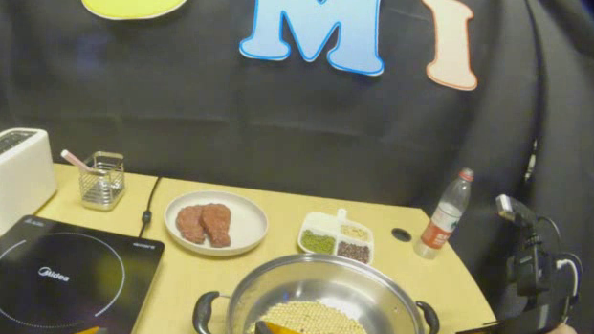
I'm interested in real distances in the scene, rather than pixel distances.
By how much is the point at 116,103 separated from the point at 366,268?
2.372 feet

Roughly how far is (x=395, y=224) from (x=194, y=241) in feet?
1.81

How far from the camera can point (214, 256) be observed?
51.4 centimetres

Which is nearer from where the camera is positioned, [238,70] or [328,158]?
[238,70]

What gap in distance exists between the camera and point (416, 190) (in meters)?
0.94

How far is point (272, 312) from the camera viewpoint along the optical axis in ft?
1.32

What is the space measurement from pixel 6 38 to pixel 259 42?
72.4 cm

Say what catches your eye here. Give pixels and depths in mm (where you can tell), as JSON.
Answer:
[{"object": "steel pot", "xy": [337, 288], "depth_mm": 462}, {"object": "white toaster", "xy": [3, 180], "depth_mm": 352}, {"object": "black induction cooktop", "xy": [41, 284], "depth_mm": 267}, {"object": "water bottle", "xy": [444, 214]}, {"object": "small wire holder", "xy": [102, 181]}]

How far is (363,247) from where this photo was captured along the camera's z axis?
64.1 cm

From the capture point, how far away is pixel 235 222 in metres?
0.62

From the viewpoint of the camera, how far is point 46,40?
547 millimetres

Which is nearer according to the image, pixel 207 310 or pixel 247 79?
pixel 207 310

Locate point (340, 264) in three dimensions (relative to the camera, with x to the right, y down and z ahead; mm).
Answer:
(78, 171, 468)

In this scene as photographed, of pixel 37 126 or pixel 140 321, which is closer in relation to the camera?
pixel 140 321

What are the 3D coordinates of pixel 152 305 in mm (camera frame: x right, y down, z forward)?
(-193, 232, 364)

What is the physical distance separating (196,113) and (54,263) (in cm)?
53.9

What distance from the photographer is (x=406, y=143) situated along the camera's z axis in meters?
0.87

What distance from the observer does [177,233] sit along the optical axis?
528 mm
